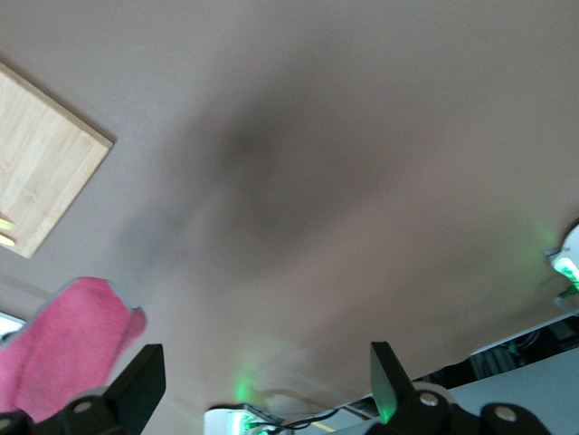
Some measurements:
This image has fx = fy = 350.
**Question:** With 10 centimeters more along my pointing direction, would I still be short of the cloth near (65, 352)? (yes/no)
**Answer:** Yes

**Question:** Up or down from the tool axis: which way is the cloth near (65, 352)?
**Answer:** Down

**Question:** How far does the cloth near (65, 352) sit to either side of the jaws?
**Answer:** 20 centimeters left

